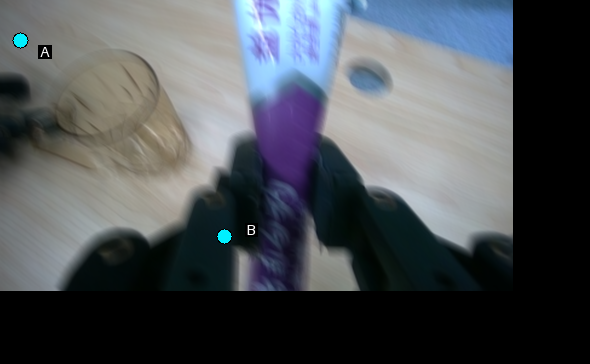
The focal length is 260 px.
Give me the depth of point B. 5.9 centimeters
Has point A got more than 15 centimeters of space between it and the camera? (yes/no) Yes
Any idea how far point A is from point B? 46.9 centimeters
